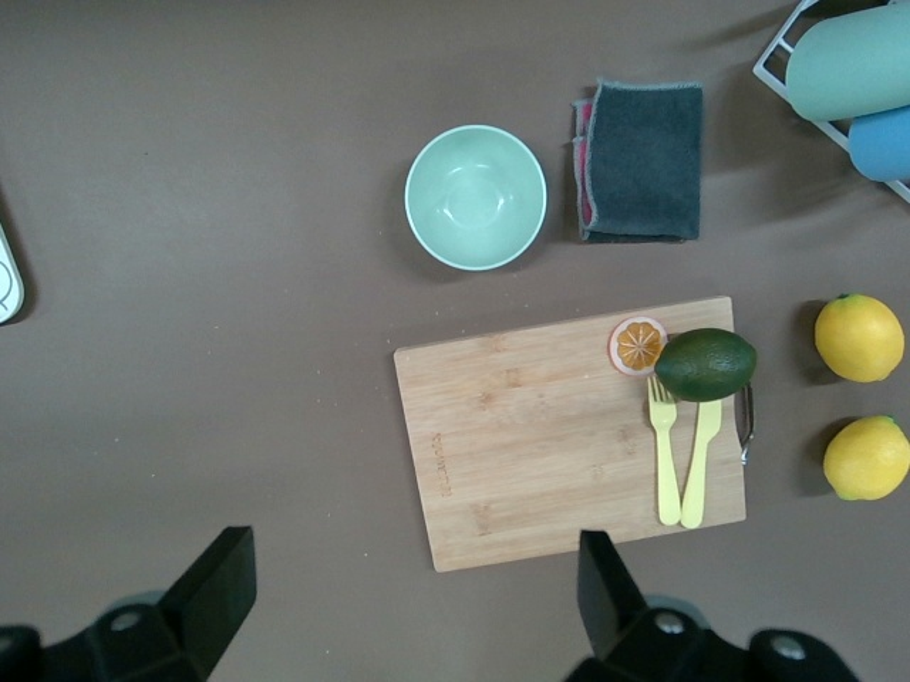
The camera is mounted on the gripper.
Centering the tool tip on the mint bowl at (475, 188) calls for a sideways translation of thirty millimetres to the right.
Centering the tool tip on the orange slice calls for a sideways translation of one hundred eighty-eight millimetres to the right.
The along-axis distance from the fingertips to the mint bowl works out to three hundred fifty-eight millimetres.
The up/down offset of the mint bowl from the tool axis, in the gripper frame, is one hundred sixty-one millimetres up.
